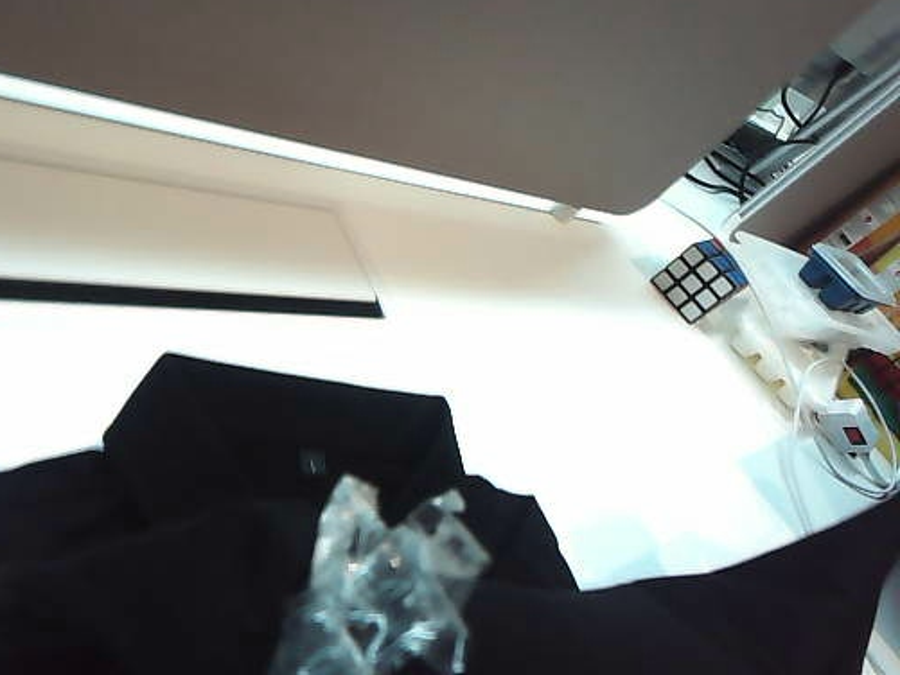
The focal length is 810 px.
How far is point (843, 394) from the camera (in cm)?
84.9
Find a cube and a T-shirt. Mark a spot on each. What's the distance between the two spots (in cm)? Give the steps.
Cube: pixel (697, 282), depth ≈ 80.5 cm
T-shirt: pixel (220, 480), depth ≈ 34.8 cm
Difference across the image ≈ 40.8 cm
Depth difference = 80.5 - 34.8 = 45.7 cm
Total distance = sqrt(difference across the image^2 + depth difference^2) = sqrt(40.8^2 + 45.7^2) = 61.3 cm
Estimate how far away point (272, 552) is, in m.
0.214
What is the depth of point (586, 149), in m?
0.697
